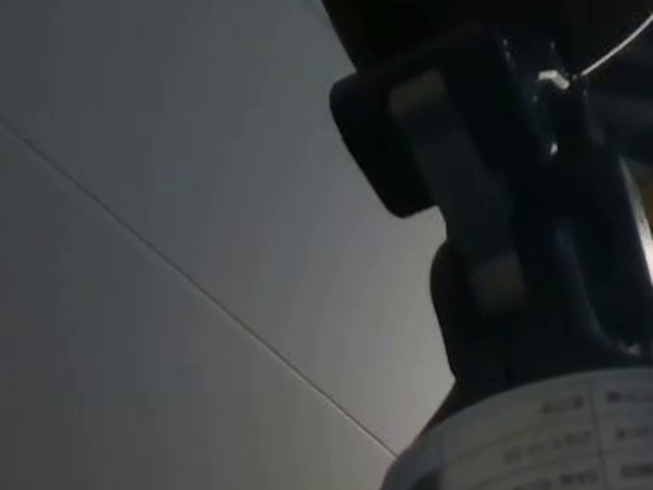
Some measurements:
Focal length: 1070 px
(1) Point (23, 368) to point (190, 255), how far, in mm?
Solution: I get 253 mm.
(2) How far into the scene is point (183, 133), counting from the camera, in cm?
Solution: About 139.5 cm.
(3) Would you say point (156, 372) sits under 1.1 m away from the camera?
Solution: no
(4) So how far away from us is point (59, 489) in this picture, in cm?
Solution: Depth: 149.6 cm.
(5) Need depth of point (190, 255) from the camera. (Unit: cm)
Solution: 146.5 cm, roughly.
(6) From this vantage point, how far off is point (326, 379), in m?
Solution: 1.645 m, roughly.
